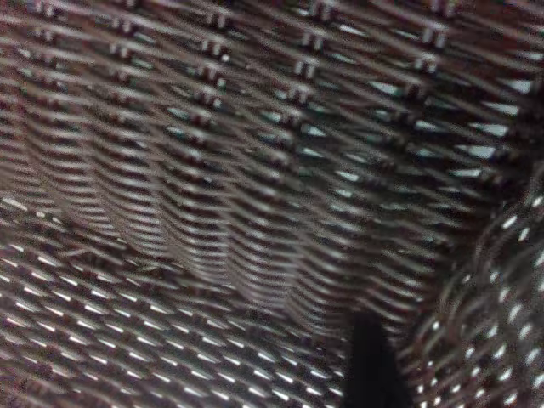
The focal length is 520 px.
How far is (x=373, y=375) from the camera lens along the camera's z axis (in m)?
0.09

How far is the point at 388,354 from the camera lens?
4.01 inches

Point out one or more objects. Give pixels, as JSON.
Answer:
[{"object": "black basket", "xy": [212, 188]}]

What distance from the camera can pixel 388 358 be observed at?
10.0cm

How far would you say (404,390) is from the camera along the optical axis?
0.297ft
